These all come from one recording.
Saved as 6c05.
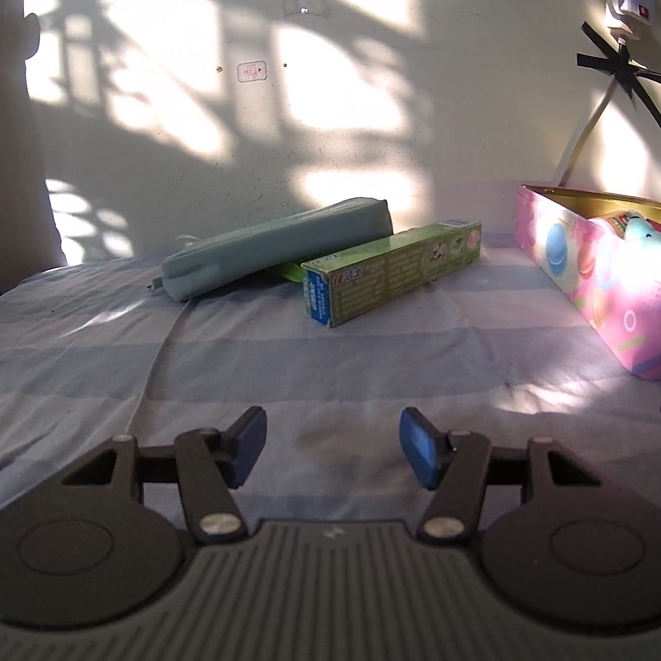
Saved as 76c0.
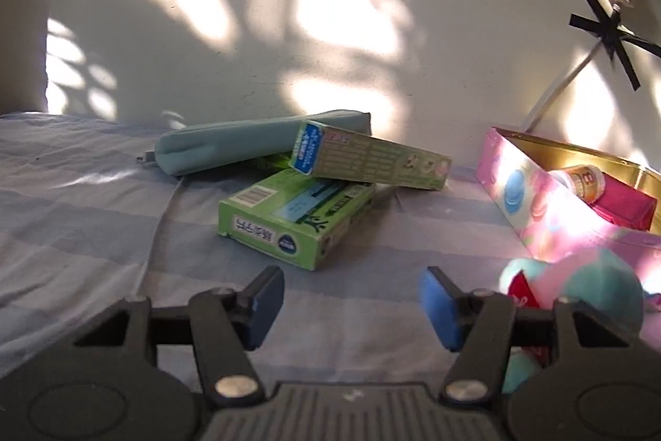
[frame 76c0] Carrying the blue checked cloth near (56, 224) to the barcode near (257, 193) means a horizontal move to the right in the frame.
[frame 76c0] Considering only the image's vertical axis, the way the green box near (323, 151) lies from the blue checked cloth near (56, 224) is up.
